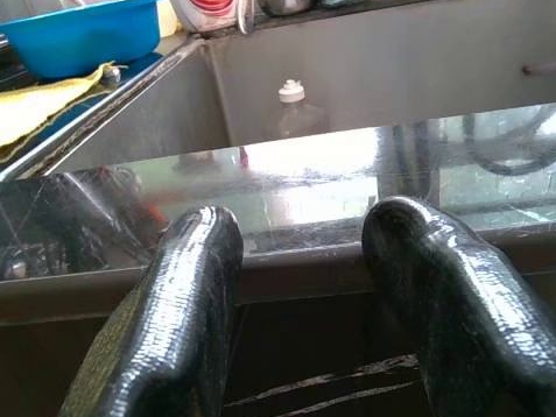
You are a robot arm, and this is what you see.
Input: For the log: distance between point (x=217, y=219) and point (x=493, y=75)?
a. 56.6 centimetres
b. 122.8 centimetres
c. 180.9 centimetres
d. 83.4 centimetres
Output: a. 56.6 centimetres
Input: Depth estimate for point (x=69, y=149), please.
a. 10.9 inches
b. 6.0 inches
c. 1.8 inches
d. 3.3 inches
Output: a. 10.9 inches
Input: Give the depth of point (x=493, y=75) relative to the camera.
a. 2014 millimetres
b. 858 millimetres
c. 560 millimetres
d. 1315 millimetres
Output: c. 560 millimetres
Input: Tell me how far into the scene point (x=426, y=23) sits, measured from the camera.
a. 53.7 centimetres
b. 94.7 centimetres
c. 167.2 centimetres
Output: a. 53.7 centimetres
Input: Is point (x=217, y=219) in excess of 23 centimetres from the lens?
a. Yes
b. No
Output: b. No
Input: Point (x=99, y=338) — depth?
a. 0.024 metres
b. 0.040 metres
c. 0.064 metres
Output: c. 0.064 metres
